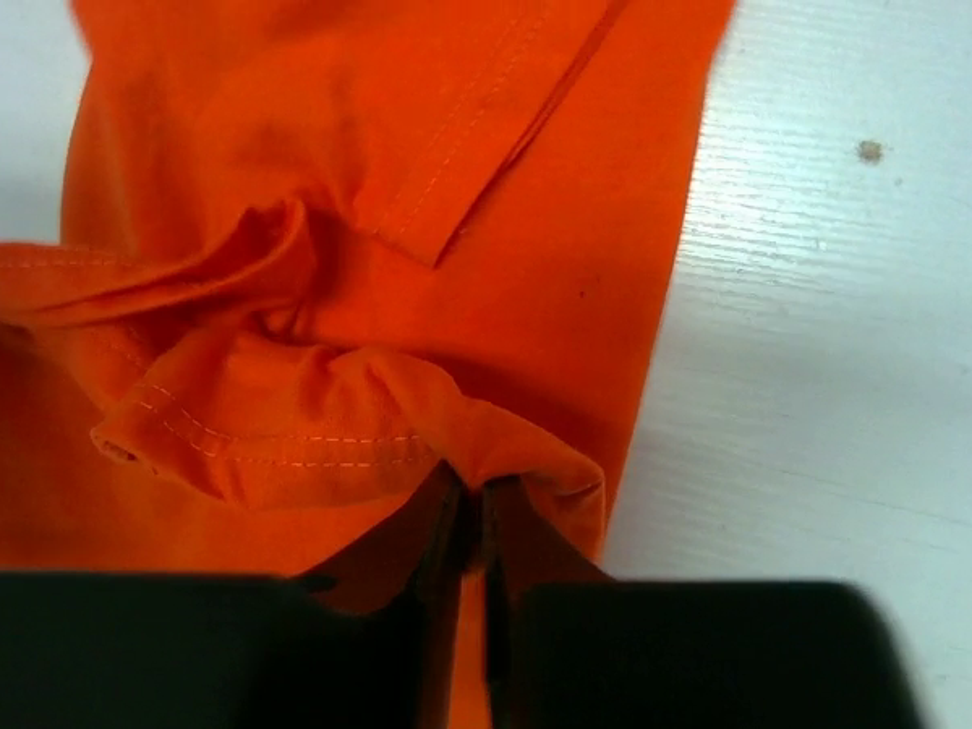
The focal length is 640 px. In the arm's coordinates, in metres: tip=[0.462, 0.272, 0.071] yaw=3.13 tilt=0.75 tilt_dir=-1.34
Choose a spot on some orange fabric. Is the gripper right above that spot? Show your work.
Orange fabric: at (365, 251)
Spot straight below the gripper: (519, 427)
Gap right in the image ≈ -0.048 m
Gap up in the image ≈ 0.053 m
Image right, in the arm's axes = (cos(yaw), sin(yaw)) = (cos(3.13), sin(3.13)) = (-1.000, 0.012)
Image up, in the arm's axes = (-sin(yaw), cos(yaw)) = (-0.012, -1.000)
Move = gap right · image right + gap up · image up = -0.048 · (-1.000, 0.012) + 0.053 · (-0.012, -1.000) = (0.047, -0.054) m
Goal = tip + move = (0.462, 0.272) + (0.047, -0.054) = (0.509, 0.218) m
Length of the move = √(0.047² + (-0.054)²) = 0.072 m
Lined up (within 0.02 m)? 0.072 ≥ 0.02, so no
